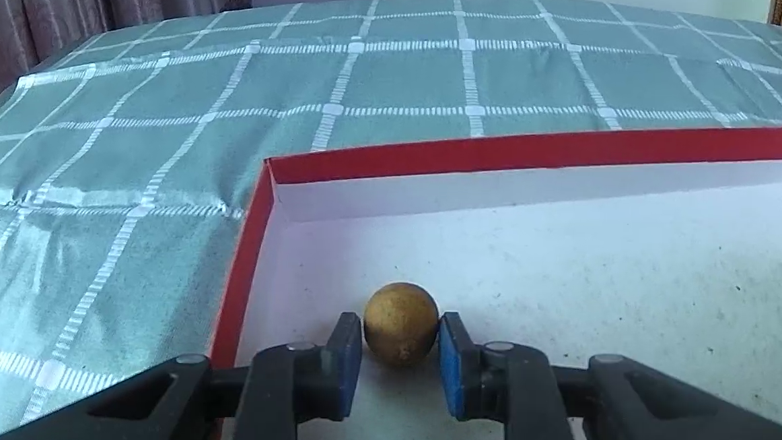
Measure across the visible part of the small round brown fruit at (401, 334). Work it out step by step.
Physical span ≈ 2.7 cm
Edge pixels: (401, 281), (401, 367)
Apparent span = 367 - 281 = 86 px
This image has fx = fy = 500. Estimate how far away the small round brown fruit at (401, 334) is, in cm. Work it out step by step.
Depth = focal length * physical span / apparent span = 500 * 2.7 / 86 = 15.7 cm
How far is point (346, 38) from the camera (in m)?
0.415
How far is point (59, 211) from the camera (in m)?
0.245
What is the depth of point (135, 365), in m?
0.166
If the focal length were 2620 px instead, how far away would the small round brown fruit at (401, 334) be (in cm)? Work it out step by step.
Depth = focal length * physical span / apparent span = 2620 * 2.7 / 86 = 82.3 cm
